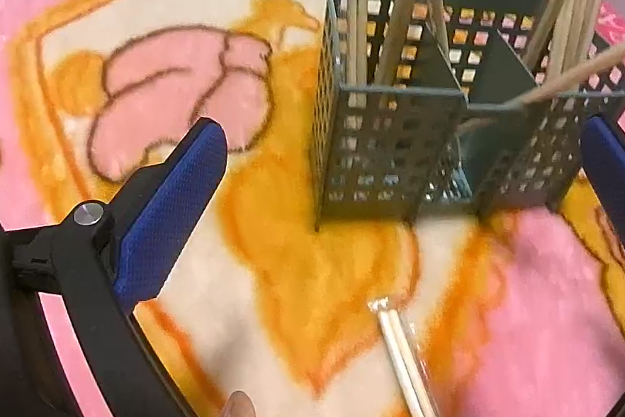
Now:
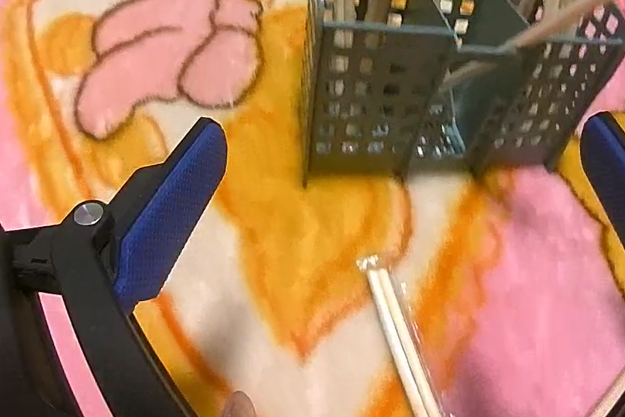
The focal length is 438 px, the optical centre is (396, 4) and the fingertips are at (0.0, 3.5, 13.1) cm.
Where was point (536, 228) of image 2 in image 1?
[538, 269]
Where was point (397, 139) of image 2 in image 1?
[407, 188]
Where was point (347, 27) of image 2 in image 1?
[361, 90]
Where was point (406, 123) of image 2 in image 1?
[416, 174]
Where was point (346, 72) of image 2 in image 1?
[360, 130]
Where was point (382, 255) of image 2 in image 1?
[392, 297]
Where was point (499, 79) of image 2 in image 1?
[507, 132]
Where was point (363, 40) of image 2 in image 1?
[377, 101]
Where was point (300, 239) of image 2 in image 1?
[313, 281]
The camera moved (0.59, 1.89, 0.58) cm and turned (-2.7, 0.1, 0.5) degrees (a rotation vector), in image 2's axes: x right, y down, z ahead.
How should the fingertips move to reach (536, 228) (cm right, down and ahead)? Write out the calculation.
Same point in image 1: (538, 269)
Lens distortion: too large to triangulate
Depth: about 23.2 cm
Right of the camera: about 8.5 cm
Down from the camera: about 13.7 cm
Offset = (right, down, depth) - fingertips = (8.5, 13.7, 23.2) - (0.0, 3.5, 13.1) = (8.5, 10.2, 10.1) cm
Between the fingers? no
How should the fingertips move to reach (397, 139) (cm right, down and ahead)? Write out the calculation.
Same point in image 1: (407, 188)
Lens distortion: too large to triangulate
Depth: about 22.9 cm
Right of the camera: about 0.1 cm
Down from the camera: about 7.3 cm
Offset = (right, down, depth) - fingertips = (0.1, 7.3, 22.9) - (0.0, 3.5, 13.1) = (0.1, 3.8, 9.8) cm
Between the fingers? no
